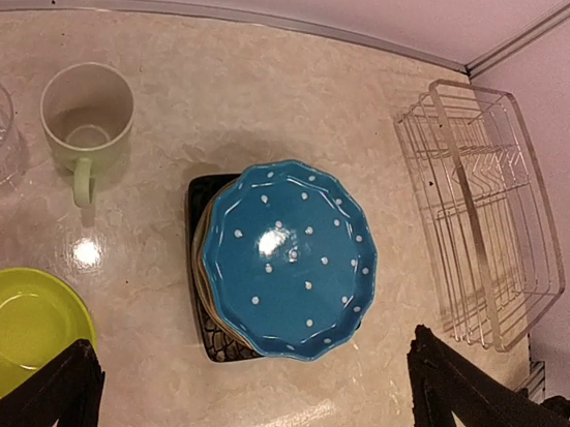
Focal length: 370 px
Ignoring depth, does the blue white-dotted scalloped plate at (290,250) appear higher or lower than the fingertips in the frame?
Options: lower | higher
higher
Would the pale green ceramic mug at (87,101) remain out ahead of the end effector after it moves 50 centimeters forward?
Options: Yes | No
No
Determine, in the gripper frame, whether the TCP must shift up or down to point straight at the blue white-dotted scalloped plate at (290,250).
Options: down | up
down
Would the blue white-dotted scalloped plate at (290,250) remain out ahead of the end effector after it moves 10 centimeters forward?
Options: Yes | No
Yes
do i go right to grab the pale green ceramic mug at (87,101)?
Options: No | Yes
No
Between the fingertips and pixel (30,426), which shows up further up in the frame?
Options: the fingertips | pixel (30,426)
the fingertips
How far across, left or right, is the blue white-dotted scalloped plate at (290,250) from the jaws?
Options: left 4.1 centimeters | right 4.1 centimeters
right 4.1 centimeters
